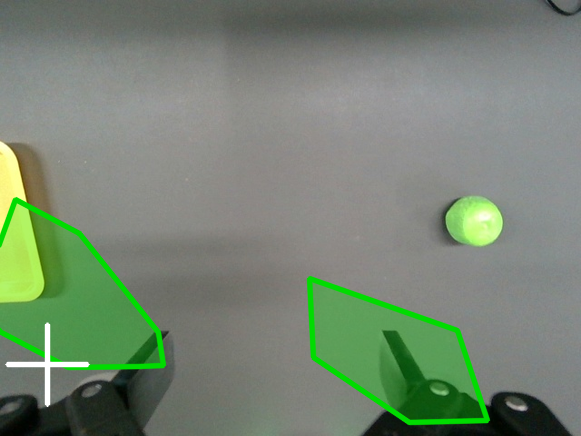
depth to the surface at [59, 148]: 54 cm
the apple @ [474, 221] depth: 49 cm
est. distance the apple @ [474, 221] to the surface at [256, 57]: 39 cm
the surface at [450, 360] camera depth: 62 cm
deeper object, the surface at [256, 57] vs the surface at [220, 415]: The surface at [220, 415]
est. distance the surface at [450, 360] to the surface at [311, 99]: 51 cm
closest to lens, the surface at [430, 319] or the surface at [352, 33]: The surface at [352, 33]
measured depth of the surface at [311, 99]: 52 cm
